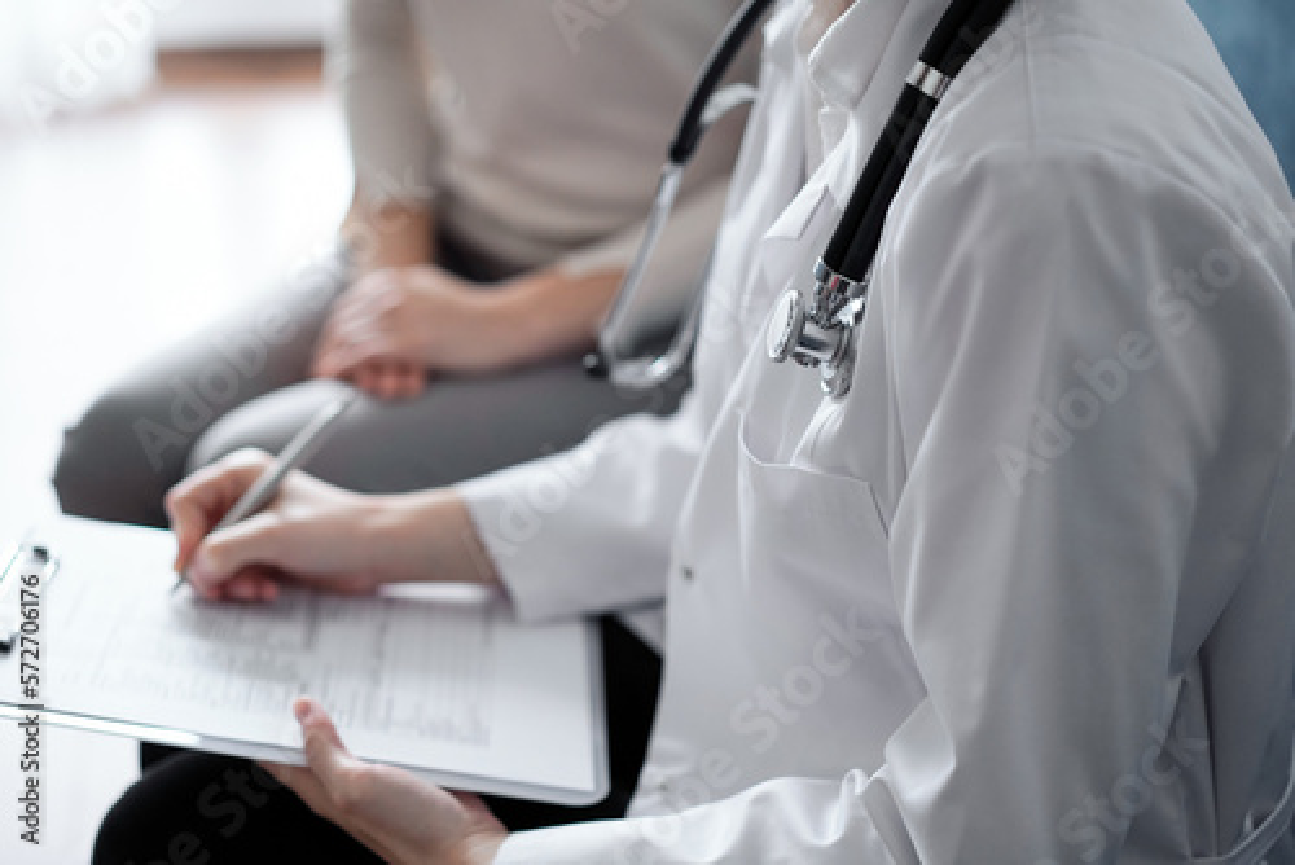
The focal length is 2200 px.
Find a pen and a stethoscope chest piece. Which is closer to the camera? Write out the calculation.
Pen: pixel (283, 467), depth ≈ 111.3 cm
Stethoscope chest piece: pixel (817, 337), depth ≈ 89.6 cm
Compare the depths: 89.6 < 111.3
Answer: stethoscope chest piece
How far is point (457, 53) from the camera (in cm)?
137.6
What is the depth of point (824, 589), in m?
0.954
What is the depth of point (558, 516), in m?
1.126
